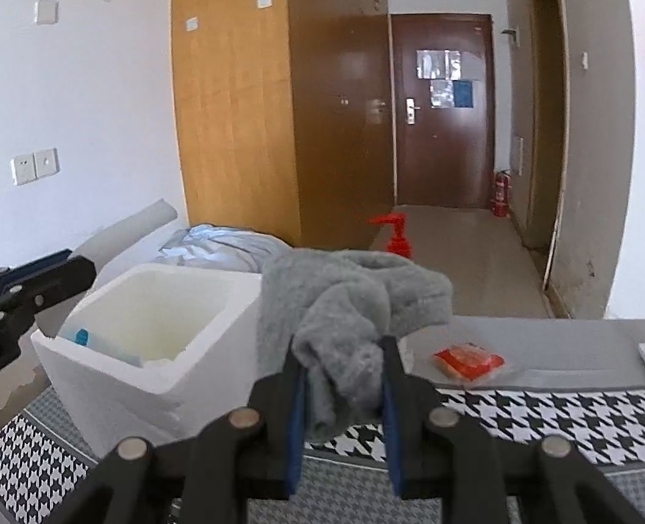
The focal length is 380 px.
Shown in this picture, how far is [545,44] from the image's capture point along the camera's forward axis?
1.916m

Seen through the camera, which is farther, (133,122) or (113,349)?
(133,122)

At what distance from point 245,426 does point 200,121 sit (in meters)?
1.648

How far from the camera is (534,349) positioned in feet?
1.446

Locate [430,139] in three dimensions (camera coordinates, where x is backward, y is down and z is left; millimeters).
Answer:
(-3547, -1244, -1090)

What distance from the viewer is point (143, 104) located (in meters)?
1.327

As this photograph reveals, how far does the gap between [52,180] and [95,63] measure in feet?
1.528

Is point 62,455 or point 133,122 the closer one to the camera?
point 62,455

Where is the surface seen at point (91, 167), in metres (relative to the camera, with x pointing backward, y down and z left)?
(-1.137, -0.333, 0.842)

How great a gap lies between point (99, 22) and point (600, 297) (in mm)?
2228

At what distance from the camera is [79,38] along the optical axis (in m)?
0.943

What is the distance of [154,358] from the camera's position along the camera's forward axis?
362 millimetres

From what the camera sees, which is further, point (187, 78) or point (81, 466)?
point (187, 78)

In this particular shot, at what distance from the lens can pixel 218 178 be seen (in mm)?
1583

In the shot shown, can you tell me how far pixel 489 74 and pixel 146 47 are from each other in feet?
10.346

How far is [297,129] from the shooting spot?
1.418m

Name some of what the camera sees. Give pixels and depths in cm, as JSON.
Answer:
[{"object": "grey fluffy cloth", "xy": [342, 312], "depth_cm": 11.5}, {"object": "foam box", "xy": [147, 373], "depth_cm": 21.8}, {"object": "houndstooth cover", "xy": [525, 415], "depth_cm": 33.9}, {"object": "red packet", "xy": [470, 360], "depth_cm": 40.9}]

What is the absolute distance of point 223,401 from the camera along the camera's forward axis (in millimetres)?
255
